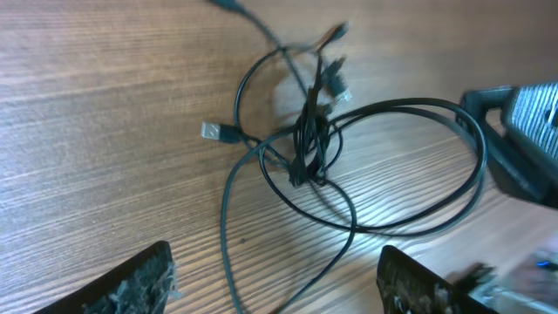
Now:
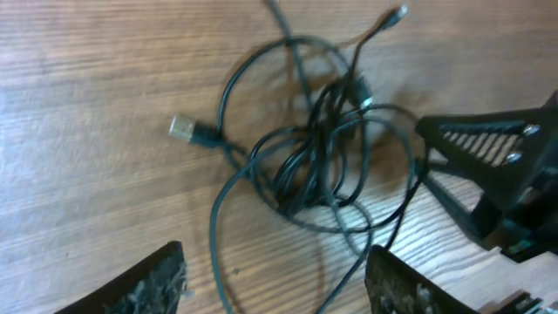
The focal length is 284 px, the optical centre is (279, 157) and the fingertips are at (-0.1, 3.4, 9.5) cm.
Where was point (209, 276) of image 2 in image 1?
[218, 247]
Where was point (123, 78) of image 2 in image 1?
[155, 87]
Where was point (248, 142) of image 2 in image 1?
[258, 134]
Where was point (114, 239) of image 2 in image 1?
[148, 214]
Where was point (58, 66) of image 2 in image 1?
[108, 79]
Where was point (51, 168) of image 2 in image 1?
[101, 157]
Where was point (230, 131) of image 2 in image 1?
[245, 128]
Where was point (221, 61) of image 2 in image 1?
[228, 72]
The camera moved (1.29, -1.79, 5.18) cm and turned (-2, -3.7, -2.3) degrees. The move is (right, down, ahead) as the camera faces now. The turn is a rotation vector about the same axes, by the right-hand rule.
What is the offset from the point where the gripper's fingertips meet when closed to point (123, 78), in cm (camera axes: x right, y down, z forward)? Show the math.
Same point in image 1: (155, 87)
Lens distortion: small
Corrected for the turn = (155, 87) rotated by (2, 3.7, 2.3) degrees = (178, 74)
Shift in x = 178 - 123 = 55 px
Pixels from centre = 178 - 279 = -101 px
Depth = (focal length * move right - pixels from centre * move ahead) / shift = (284 * 1.29 - (-101) * 5.18) / 55 = (366.36 - (-523.18)) / 55 = 889.54 / 55 = 16.2 cm
Right of the camera = (x - centre x) * depth / focal length = (123 - 279) * 16.2 / 284 = -8.9 cm
Down from the camera = (y - centre y) * depth / focal length = (78 - 157) * 16.2 / 284 = -4.5 cm
From the fingertips = (right, down, depth) - fingertips = (-8.9, -4.5, 16.2) - (-0.1, 3.4, 9.5) = (-8.8, -7.9, 6.7) cm
Between the fingers? no
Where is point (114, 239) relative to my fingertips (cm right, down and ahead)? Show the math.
Same point in image 1: (148, 214)
Lens distortion: small
Corrected for the turn = (148, 214) rotated by (2, 3.7, 2.3) degrees = (168, 198)
Shift in x = 168 - 114 = 54 px
Pixels from centre = 168 - 279 = -111 px
Depth = (focal length * move right - pixels from centre * move ahead) / shift = (284 * 1.29 - (-111) * 5.18) / 54 = (366.36 - (-574.98)) / 54 = 941.34 / 54 = 17.4 cm
Right of the camera = (x - centre x) * depth / focal length = (114 - 279) * 17.4 / 284 = -10.1 cm
Down from the camera = (y - centre y) * depth / focal length = (239 - 157) * 17.4 / 284 = 5.0 cm
From the fingertips = (right, down, depth) - fingertips = (-10.1, 5.0, 17.4) - (-0.1, 3.4, 9.5) = (-10.0, 1.6, 7.9) cm
Between the fingers? no
